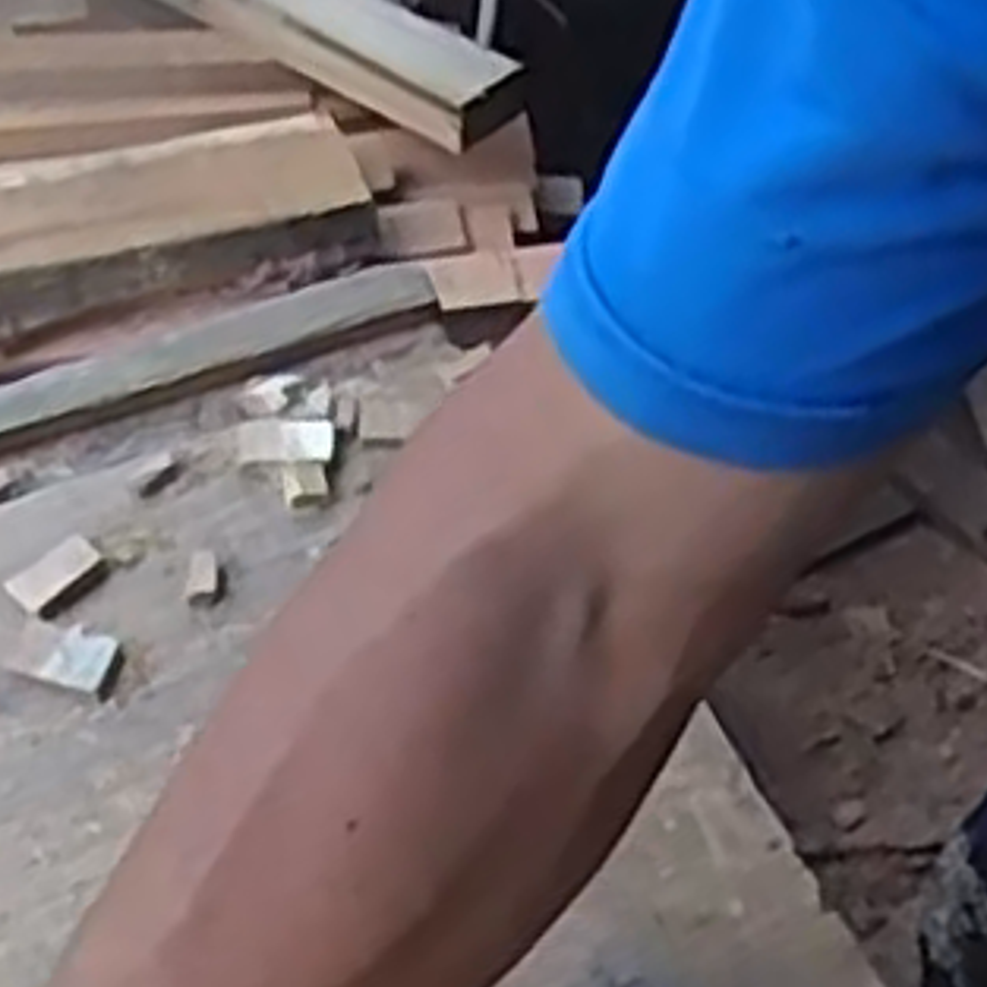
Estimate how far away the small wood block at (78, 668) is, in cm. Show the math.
Edge pixels: (40, 653), (117, 679)
Physical size ~ 2.5 cm
Apparent size = sqrt((117 - 40)**2 + (679 - 653)**2) = 81 px
Focal length ~ 1820 px
Depth = focal length * physical size / apparent size = 1820 * 2.5 / 81 = 56.2 cm
